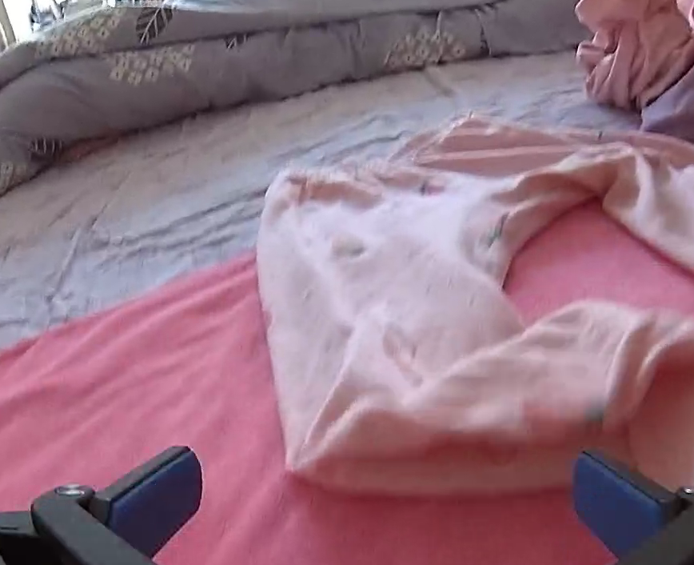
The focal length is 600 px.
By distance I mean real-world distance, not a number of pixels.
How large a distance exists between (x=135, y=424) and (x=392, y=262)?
209mm

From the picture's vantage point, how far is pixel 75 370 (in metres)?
0.404

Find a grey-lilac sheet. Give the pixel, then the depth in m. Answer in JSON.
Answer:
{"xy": [131, 202], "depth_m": 0.699}

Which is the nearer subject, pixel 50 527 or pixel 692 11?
pixel 50 527

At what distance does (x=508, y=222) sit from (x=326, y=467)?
23.6 centimetres

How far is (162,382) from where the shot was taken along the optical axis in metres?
0.375

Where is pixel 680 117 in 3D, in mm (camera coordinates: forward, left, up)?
(505, -323, 167)

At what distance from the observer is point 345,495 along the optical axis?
0.266 meters

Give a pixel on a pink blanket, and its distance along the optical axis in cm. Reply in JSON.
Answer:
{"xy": [83, 402], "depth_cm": 37.4}

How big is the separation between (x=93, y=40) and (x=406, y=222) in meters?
0.716

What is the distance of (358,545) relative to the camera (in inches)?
9.49

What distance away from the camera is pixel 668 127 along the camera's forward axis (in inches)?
20.54

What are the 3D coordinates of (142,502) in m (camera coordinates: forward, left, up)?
(0.108, 0.041, -0.043)

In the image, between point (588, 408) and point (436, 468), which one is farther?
point (436, 468)

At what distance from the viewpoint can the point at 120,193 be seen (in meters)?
0.734

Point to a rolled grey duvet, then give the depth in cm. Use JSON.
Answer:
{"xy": [243, 26], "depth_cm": 89.6}

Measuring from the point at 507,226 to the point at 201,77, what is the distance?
0.663 meters

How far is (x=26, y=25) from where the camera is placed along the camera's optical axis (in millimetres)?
2235

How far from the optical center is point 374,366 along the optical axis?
1.026 feet

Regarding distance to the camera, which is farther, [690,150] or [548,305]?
[690,150]
